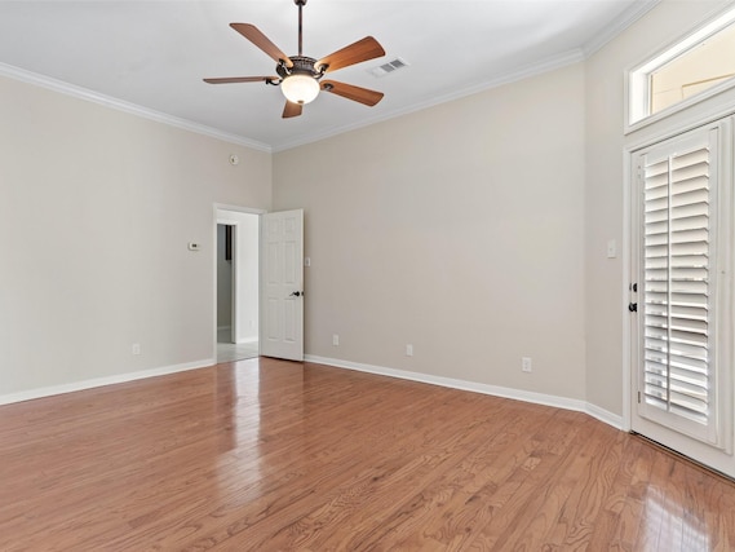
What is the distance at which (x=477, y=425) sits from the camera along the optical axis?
11.0 ft

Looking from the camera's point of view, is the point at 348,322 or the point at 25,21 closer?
the point at 25,21

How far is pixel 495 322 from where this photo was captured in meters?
4.19

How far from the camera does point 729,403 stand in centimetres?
248

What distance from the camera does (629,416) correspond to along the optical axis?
10.5 ft

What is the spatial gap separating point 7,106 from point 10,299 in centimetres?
180

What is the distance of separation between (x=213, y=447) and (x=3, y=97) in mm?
3771

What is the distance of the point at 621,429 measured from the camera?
325 centimetres

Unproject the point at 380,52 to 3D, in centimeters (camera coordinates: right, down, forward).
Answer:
(7, -134, 251)

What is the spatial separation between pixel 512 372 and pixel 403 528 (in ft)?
8.01

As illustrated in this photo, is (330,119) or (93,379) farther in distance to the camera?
(330,119)

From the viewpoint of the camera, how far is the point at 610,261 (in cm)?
341

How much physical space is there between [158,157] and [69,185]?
1.06 metres

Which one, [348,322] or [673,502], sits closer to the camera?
[673,502]

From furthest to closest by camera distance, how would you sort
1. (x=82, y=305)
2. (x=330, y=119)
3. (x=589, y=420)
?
(x=330, y=119) > (x=82, y=305) > (x=589, y=420)

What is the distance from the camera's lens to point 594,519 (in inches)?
82.7

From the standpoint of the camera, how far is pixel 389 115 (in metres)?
4.99

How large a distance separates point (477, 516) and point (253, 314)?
244 inches

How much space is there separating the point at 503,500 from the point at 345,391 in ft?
7.55

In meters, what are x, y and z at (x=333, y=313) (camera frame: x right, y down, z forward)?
(-0.46, 0.50, 5.60)

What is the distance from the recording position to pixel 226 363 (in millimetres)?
5620

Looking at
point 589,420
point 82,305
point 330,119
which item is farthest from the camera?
point 330,119

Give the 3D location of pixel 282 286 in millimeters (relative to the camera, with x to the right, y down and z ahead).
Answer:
(-1238, 149, 5995)
